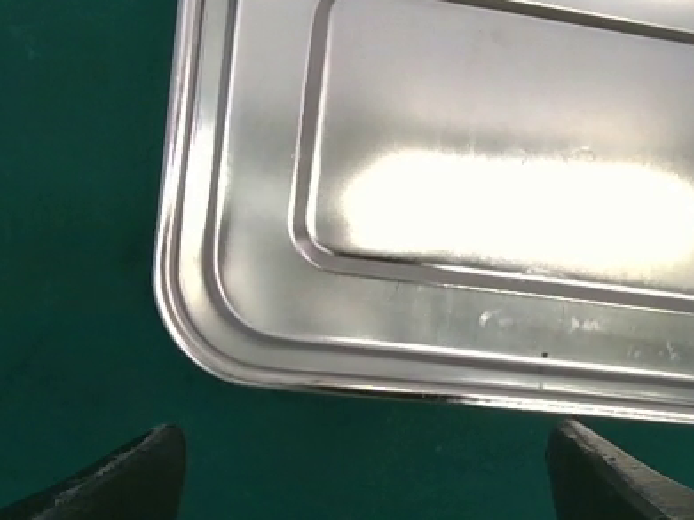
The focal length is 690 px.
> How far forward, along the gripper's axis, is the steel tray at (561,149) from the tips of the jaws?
About 11.8 centimeters.
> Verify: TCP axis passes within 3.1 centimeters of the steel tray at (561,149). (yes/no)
No.
